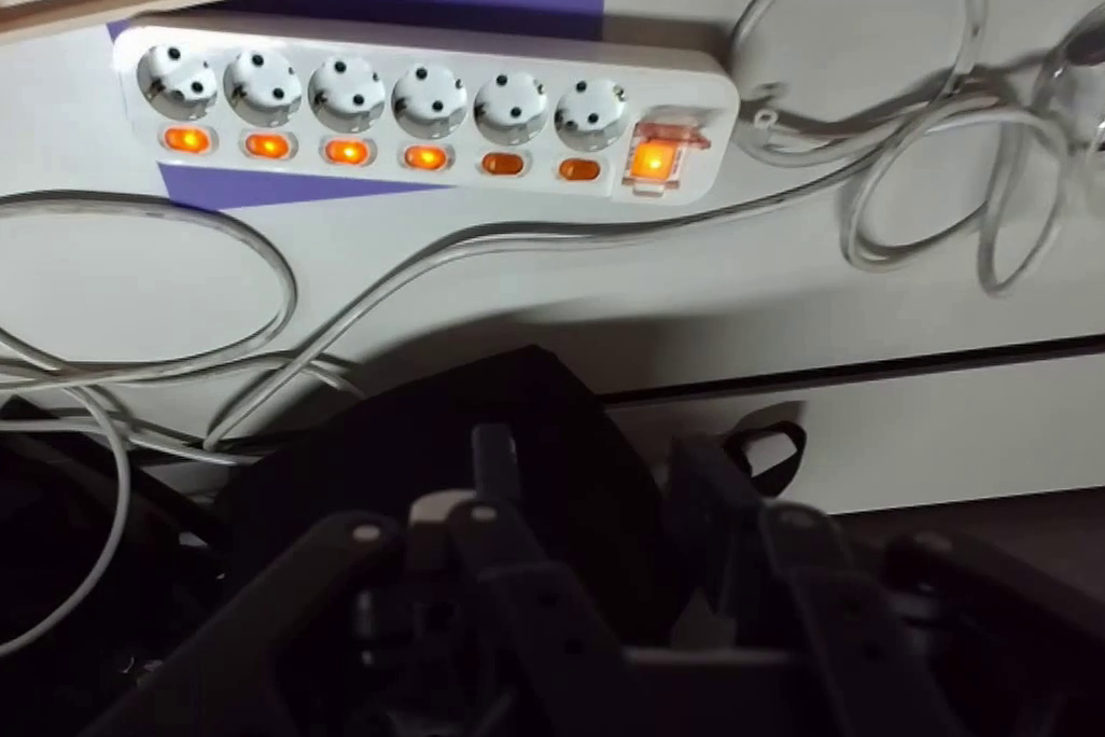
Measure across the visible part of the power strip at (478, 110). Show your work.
True size: about 31.1 cm
Edge pixels: (121, 81), (732, 132)
Apparent size = sqrt((732 - 121)^2 + (132 - 81)^2) = 613 px
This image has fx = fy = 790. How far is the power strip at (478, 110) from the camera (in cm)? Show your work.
Depth = focal length * true size / apparent size = 790 * 31.1 / 613 = 40.1 cm
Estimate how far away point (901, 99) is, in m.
0.44
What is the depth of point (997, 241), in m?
0.50
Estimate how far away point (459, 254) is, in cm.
49.0
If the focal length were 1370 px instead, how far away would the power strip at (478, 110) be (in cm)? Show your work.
Depth = focal length * true size / apparent size = 1370 * 31.1 / 613 = 69.5 cm
